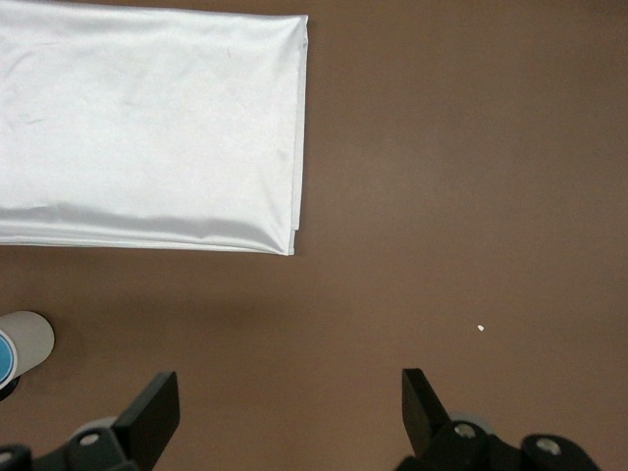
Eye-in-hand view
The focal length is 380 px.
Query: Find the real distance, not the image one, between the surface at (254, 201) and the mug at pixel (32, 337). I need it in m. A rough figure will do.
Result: 0.37 meters
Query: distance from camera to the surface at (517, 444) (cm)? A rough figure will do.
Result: 60 centimeters
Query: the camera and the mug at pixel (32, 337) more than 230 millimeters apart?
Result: yes
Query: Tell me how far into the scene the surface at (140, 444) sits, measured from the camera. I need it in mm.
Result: 116 millimeters
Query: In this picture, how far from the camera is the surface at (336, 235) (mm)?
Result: 579 millimeters
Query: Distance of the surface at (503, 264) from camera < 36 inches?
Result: yes
